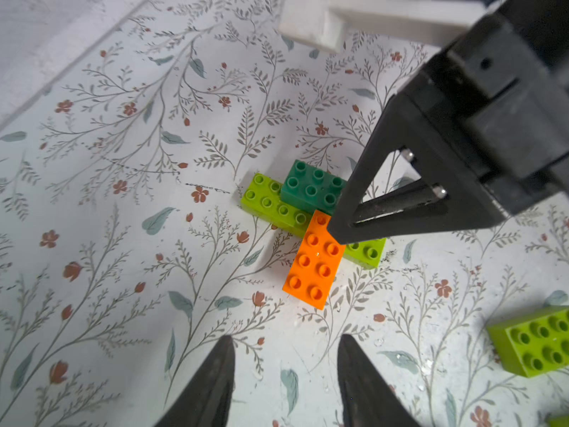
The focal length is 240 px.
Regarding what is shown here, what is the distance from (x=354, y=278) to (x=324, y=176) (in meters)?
0.088

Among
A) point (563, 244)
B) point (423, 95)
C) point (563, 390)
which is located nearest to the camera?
point (423, 95)

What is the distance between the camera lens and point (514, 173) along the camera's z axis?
0.079 meters

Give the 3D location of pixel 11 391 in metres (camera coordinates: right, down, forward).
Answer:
(-0.216, 0.133, 0.194)

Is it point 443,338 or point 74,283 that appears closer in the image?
point 443,338

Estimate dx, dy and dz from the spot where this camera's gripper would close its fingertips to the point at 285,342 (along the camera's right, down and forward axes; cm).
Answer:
(-0.1, 4.9, 10.1)

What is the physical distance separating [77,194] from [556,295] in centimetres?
45.2

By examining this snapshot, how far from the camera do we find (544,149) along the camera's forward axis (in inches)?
2.86

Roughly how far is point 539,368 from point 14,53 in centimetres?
58.9

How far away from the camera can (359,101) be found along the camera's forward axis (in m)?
0.266

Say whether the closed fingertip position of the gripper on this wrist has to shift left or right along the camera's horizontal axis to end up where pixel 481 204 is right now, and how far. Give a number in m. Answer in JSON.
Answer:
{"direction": "right", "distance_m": 0.074}

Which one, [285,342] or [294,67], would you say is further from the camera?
[294,67]

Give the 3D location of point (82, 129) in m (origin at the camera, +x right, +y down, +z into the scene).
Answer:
(-0.222, -0.087, 0.268)

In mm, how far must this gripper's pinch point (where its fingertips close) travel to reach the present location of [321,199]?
118

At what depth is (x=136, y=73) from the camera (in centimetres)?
29.0

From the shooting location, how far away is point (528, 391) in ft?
0.592

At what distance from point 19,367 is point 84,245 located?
98 mm

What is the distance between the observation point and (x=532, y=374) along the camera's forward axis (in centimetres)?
16.8

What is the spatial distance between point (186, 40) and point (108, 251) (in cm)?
25.5

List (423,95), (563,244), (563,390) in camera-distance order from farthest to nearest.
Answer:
(563,244)
(563,390)
(423,95)

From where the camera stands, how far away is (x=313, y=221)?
0.617 ft

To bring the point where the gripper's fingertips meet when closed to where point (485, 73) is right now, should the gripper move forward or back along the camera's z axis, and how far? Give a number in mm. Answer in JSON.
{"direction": "back", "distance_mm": 24}

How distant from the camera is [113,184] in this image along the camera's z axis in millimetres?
245

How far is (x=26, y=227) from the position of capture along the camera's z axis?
23.5cm

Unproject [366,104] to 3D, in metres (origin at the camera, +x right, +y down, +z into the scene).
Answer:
(0.093, -0.115, 0.265)

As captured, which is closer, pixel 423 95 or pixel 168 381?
pixel 423 95

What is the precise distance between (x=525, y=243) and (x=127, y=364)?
361 mm
